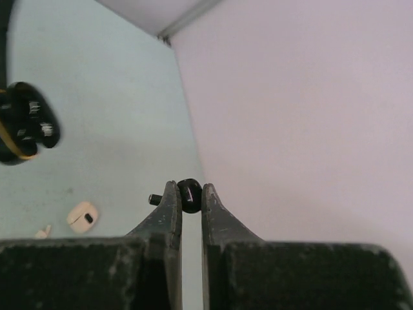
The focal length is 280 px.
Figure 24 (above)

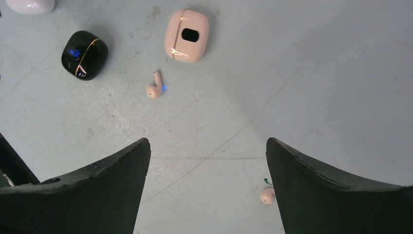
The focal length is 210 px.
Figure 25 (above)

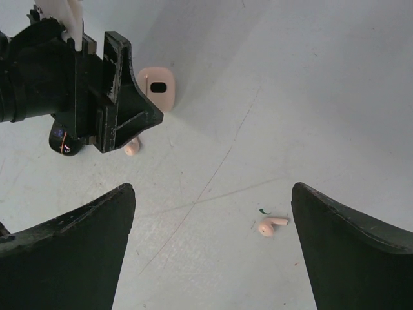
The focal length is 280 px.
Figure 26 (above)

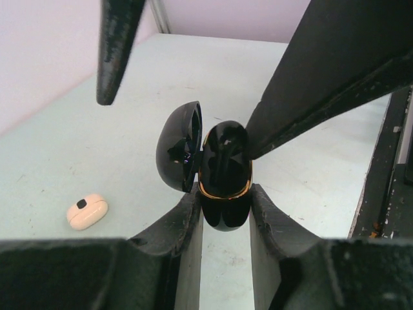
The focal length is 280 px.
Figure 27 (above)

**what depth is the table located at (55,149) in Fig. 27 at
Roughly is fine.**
0.56 metres

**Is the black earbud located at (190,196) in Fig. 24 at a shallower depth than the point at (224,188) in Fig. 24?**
yes

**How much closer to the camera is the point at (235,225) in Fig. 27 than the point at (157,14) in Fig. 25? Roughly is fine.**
0.12 metres

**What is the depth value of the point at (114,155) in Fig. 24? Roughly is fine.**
0.58 metres

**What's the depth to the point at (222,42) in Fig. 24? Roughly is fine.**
0.87 metres

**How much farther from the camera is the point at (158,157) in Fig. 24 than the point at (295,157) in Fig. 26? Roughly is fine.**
0.40 metres

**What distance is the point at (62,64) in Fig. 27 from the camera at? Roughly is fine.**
0.71 metres

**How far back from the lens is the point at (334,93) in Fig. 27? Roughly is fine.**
0.07 metres

